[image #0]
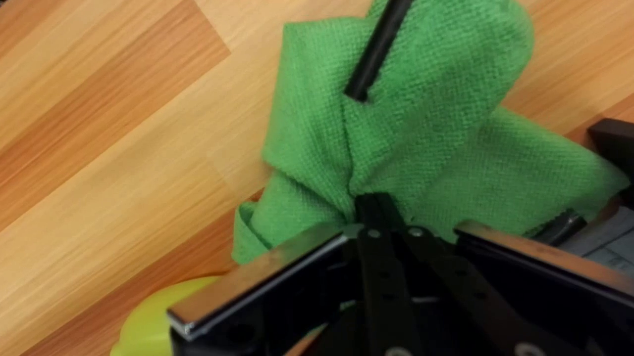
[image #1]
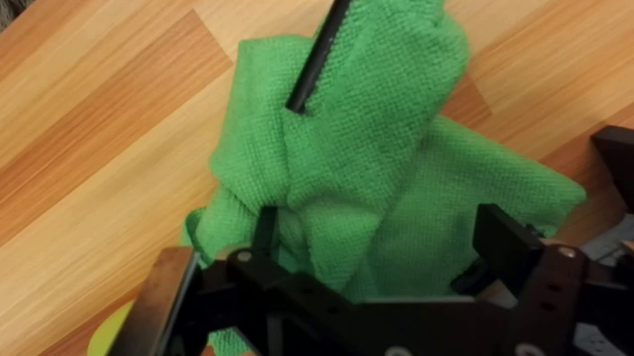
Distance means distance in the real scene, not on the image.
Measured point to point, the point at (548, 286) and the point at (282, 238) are 10.0 centimetres apart.
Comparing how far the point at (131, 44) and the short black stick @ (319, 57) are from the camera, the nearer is the short black stick @ (319, 57).
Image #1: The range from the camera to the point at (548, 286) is 9.2 centimetres.
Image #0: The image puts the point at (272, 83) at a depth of 17.4 centimetres.
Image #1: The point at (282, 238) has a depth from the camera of 16.0 centimetres.
